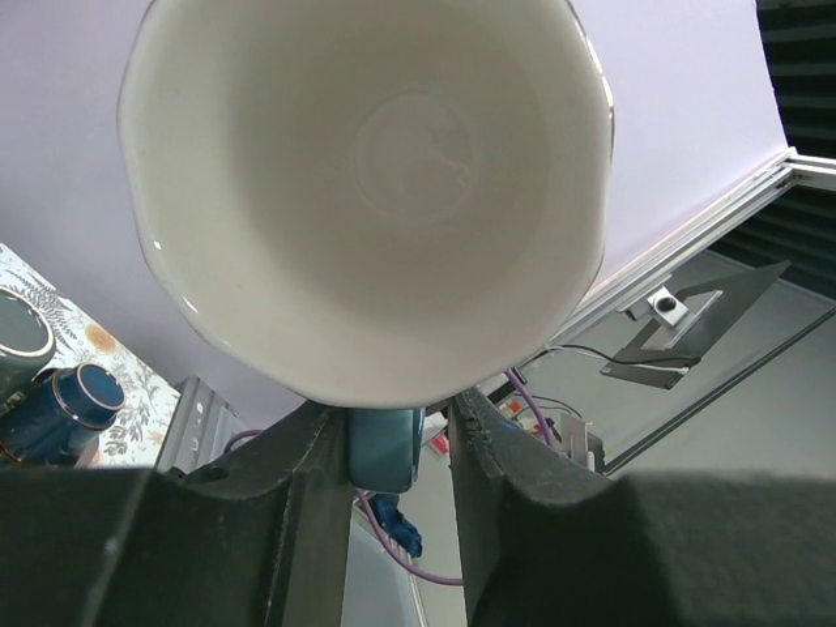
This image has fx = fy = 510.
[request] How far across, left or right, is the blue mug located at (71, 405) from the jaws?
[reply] Left by 27.3 centimeters.
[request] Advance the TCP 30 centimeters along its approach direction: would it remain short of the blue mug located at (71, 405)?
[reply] No.
